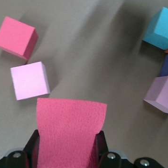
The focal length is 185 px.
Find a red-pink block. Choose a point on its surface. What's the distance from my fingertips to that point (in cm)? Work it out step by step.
Where the fingertips would meet: at (68, 146), depth ~ 16.4 cm
Red-pink block: at (69, 138), depth ~ 14.0 cm
Forward = object depth - fingertip depth = 14.0 - 16.4 = -2.4 cm
Right of the fingertips ~ 0.2 cm
Down from the fingertips ~ -1.5 cm
Distance = sqrt(forward**2 + right**2 + down**2) = sqrt((-2.4)**2 + 0.2**2 + (-1.5)**2) = 2.8 cm
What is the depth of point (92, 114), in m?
0.148
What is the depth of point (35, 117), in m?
0.406
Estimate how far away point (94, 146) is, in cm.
13.9
